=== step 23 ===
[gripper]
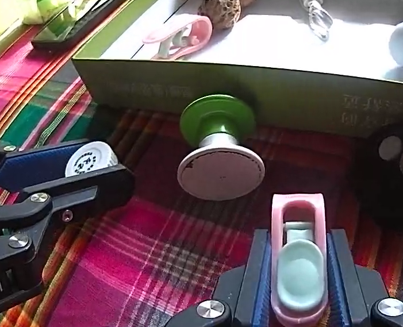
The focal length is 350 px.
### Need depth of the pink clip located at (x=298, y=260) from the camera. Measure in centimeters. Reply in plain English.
10.3 cm.

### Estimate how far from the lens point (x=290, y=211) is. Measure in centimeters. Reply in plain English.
11.8 cm or so.

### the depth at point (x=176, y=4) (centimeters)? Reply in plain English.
Somewhere near 27.1 cm.

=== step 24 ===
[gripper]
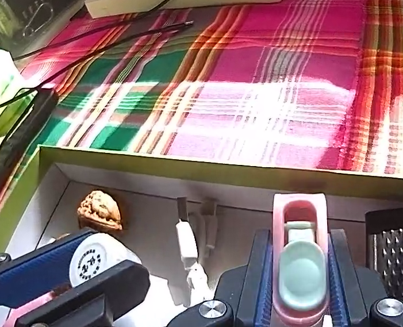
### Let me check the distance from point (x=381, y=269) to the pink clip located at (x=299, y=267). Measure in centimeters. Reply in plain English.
Roughly 3.0 cm.

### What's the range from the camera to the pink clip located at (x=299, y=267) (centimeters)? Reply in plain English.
Roughly 10.1 cm.

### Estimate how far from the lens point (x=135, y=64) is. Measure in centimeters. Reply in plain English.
Somewhere near 28.9 cm.

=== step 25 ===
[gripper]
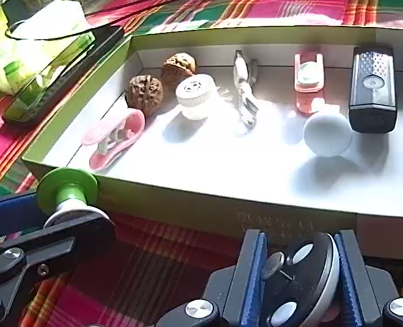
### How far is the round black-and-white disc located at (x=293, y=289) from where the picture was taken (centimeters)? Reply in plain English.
Maybe 9.6 cm.

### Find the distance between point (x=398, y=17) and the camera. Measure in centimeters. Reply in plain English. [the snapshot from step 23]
The camera is 19.5 cm from point (x=398, y=17).

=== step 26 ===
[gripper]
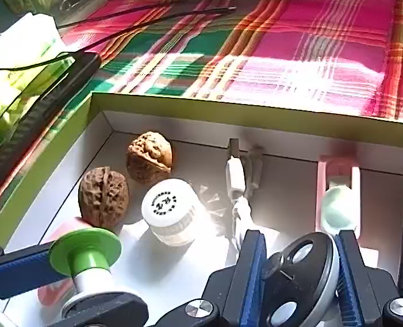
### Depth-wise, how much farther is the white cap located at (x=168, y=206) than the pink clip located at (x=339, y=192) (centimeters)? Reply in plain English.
2.9 cm.

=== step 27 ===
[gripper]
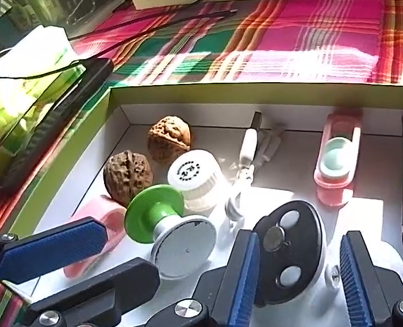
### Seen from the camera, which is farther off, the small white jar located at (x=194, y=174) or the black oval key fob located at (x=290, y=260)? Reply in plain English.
That would be the small white jar.

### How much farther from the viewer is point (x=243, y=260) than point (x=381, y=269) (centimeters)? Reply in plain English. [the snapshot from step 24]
Something like 4.6 cm.

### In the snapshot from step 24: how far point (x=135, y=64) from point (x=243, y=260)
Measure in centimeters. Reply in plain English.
Looks like 20.2 cm.

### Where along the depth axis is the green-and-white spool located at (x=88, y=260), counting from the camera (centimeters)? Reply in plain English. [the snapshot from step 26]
Looks like 13.5 cm.

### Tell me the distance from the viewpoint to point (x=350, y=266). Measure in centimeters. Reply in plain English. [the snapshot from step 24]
Point (x=350, y=266) sits about 9.1 cm away.

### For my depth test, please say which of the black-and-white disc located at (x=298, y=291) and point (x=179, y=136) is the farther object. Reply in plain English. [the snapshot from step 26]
It would be point (x=179, y=136).

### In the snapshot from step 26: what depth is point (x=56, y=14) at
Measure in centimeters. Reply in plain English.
Its depth is about 47.2 cm.

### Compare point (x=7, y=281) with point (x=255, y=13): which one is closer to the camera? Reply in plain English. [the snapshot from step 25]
Point (x=7, y=281) is the nearer one.

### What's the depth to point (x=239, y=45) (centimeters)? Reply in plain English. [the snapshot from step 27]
I'd say 29.1 cm.

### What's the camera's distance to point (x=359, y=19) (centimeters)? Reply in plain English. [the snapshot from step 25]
Close to 28.0 cm.

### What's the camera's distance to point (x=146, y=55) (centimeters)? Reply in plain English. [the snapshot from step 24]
Looks like 29.4 cm.

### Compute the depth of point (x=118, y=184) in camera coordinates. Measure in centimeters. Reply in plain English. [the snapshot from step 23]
Point (x=118, y=184) sits about 15.6 cm away.

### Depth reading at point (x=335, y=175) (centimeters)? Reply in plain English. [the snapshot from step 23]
Close to 14.2 cm.

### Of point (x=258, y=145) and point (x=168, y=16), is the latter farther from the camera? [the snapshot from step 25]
yes

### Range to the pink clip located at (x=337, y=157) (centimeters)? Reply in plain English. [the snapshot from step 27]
I'd say 14.9 cm.

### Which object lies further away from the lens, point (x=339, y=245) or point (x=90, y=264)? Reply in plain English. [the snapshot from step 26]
Point (x=90, y=264) sits farther back.

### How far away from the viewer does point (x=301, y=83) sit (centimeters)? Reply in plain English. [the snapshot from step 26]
Maybe 21.9 cm.

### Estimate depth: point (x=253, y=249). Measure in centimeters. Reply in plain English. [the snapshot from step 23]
Roughly 10.8 cm from the viewpoint.

